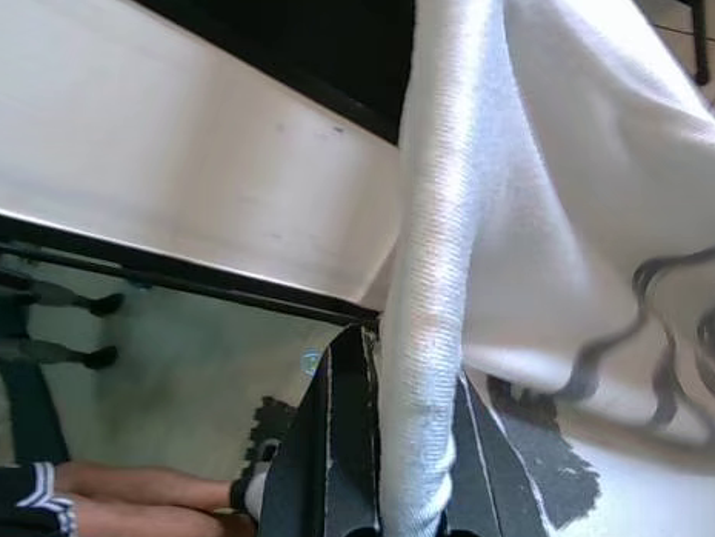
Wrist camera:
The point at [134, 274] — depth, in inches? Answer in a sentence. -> Measured from the camera, the point at [134, 274] is 37.6in away.
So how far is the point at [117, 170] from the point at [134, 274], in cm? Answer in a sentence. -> The distance from the point at [117, 170] to the point at [134, 274] is 16.6cm.
